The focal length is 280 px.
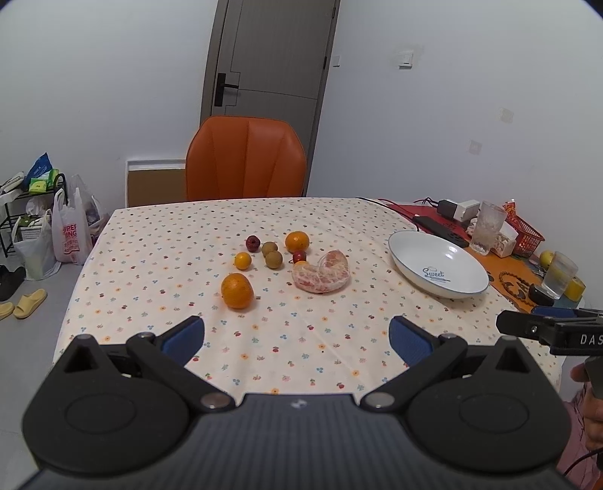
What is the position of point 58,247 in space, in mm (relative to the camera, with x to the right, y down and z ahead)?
(-1487, -25, 1266)

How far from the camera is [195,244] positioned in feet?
1.491

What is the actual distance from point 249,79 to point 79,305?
1.873m

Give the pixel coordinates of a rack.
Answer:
(40, 194)

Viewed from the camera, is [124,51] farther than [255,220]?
Yes

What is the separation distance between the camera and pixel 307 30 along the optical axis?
1589mm

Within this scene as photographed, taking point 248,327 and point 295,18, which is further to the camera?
point 295,18

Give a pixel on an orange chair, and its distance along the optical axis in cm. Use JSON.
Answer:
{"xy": [245, 158], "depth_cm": 111.2}

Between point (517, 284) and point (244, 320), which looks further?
point (517, 284)

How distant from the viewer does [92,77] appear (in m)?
1.175

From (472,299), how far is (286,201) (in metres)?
0.480

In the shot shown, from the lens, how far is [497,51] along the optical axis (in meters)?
0.687

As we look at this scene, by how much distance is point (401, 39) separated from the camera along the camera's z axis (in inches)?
44.55

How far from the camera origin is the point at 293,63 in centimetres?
170.7

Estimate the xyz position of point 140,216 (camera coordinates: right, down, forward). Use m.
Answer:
(-0.326, -0.072, 0.513)

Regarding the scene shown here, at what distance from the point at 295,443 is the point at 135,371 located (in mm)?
67

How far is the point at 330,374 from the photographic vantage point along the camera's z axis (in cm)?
27.5

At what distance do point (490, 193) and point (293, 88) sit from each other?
1.559 m

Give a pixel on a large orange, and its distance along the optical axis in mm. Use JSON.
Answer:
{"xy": [236, 290], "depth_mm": 324}

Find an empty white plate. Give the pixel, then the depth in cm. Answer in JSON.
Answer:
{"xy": [415, 245], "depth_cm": 53.7}

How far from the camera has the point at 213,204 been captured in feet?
2.014
